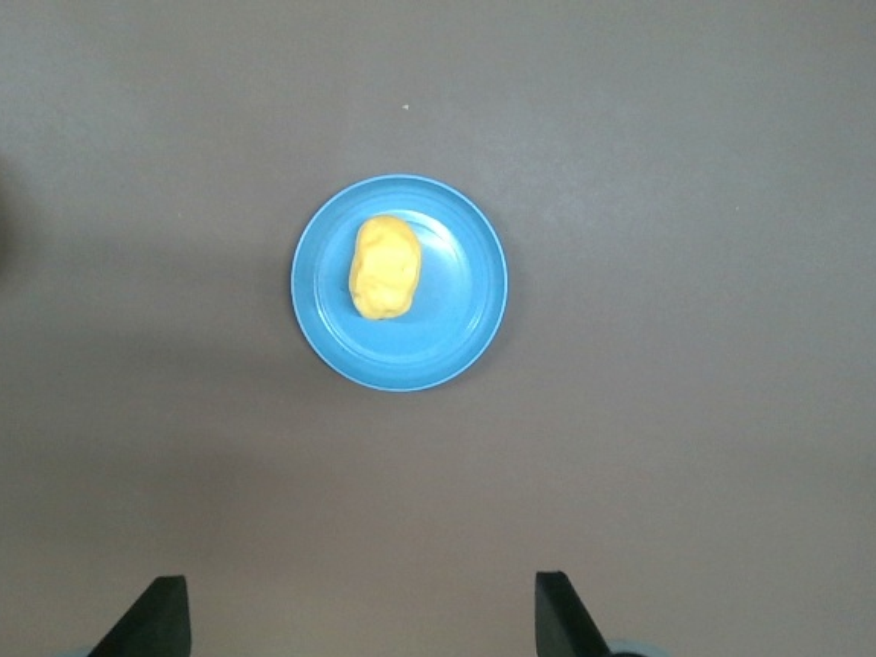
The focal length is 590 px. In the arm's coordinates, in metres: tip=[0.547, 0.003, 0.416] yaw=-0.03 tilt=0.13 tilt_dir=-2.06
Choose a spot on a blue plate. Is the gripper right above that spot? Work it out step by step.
Blue plate: at (413, 351)
Spot straight below the gripper: (409, 330)
Error right in the image ~ 0.003 m
Error up in the image ~ -0.020 m
Image right, in the arm's axes = (cos(yaw), sin(yaw)) = (cos(-0.03), sin(-0.03)) = (1.000, -0.030)
Image up, in the arm's axes = (-sin(yaw), cos(yaw)) = (0.030, 1.000)
Move = error right * image right + error up * image up = 0.003 * (1.000, -0.030) + (-0.020) * (0.030, 1.000) = (0.002, -0.020) m
Goal = tip + move = (0.547, 0.003) + (0.002, -0.020) = (0.549, -0.017) m
Distance to move = sqrt(0.002**2 + (-0.020)**2) = 0.02010 m
Lined up (within 0.02 m)? 0.02010 >= 0.02, so no
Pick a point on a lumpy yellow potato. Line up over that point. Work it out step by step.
Lumpy yellow potato: at (386, 267)
Spot straight below the gripper: (409, 330)
Error right in the image ~ -0.019 m
Error up in the image ~ 0.063 m
Image right, in the arm's axes = (cos(yaw), sin(yaw)) = (cos(-0.03), sin(-0.03)) = (1.000, -0.030)
Image up, in the arm's axes = (-sin(yaw), cos(yaw)) = (0.030, 1.000)
Move = error right * image right + error up * image up = -0.019 * (1.000, -0.030) + 0.063 * (0.030, 1.000) = (-0.017, 0.064) m
Goal = tip + move = (0.547, 0.003) + (-0.017, 0.064) = (0.530, 0.067) m
Distance to move = sqrt((-0.017)**2 + 0.064**2) = 0.066 m
Lined up to begin with (within 0.02 m)? 0.066 >= 0.02, so no
